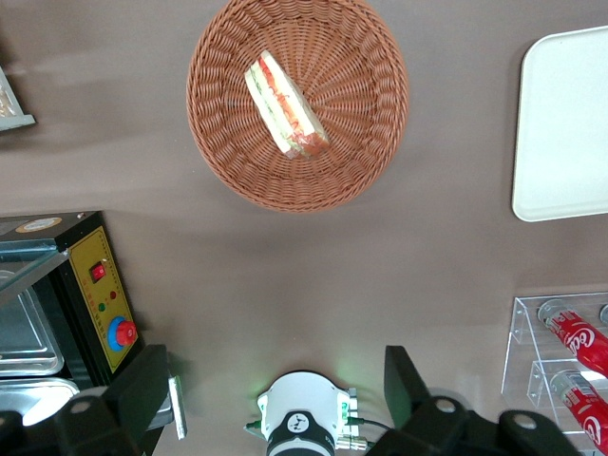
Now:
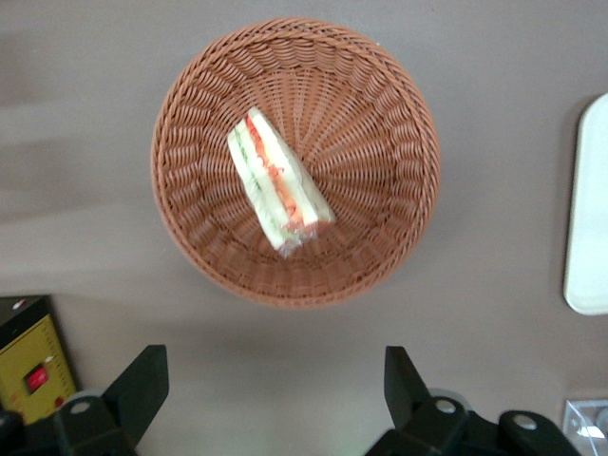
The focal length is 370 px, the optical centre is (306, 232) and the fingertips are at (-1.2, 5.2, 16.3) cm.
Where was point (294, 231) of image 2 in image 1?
[297, 140]
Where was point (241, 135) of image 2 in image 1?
[256, 72]
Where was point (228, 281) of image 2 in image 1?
[246, 191]
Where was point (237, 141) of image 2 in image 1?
[252, 77]
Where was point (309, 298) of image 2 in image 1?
[308, 204]
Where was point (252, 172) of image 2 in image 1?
[265, 100]
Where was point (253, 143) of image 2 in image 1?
[265, 78]
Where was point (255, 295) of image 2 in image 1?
[266, 202]
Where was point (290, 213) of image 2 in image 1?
[294, 127]
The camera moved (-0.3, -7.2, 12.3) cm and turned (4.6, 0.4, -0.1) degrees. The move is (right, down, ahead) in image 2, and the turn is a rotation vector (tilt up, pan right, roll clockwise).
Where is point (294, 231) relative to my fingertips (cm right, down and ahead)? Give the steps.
Match in image 1: (297, 140)
Lens distortion: small
Without the rotation = (297, 140) rotated by (-4.6, -0.4, 0.1) degrees = (295, 171)
Shift in y = 171 - 231 = -60 px
Pixels from centre = 171 - 232 = -61 px
Depth = (focal length * move down - pixels from centre * move ahead) / shift = (370 * (-7.2) - (-61) * 12.3) / (-60) = (-2664 - (-750.3)) / (-60) = -1913.7 / (-60) = 31.9 cm
Right of the camera = (x - centre x) * depth / focal length = (294 - 306) * 31.9 / 370 = -1.0 cm
Down from the camera = (y - centre y) * depth / focal length = (231 - 232) * 31.9 / 370 = -0.1 cm
From the fingertips = (right, down, depth) - fingertips = (-1.0, -0.1, 31.9) - (-1.2, 5.2, 16.3) = (0.2, -5.3, 15.6) cm
Is that point where the fingertips would close? no
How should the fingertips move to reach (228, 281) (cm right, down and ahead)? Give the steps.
Match in image 1: (246, 191)
Lens distortion: small
Without the rotation = (246, 191) rotated by (-4.6, -0.4, 0.1) degrees = (244, 221)
Shift in y = 221 - 281 = -60 px
Pixels from centre = 221 - 232 = -11 px
Depth = (focal length * move down - pixels from centre * move ahead) / shift = (370 * (-7.2) - (-11) * 12.3) / (-60) = (-2664 - (-135.3)) / (-60) = -2528.7 / (-60) = 42.1 cm
Right of the camera = (x - centre x) * depth / focal length = (228 - 306) * 42.1 / 370 = -8.9 cm
Down from the camera = (y - centre y) * depth / focal length = (281 - 232) * 42.1 / 370 = 5.6 cm
From the fingertips = (right, down, depth) - fingertips = (-8.9, 5.6, 42.1) - (-1.2, 5.2, 16.3) = (-7.7, 0.4, 25.8) cm
Is that point where the fingertips would close? no
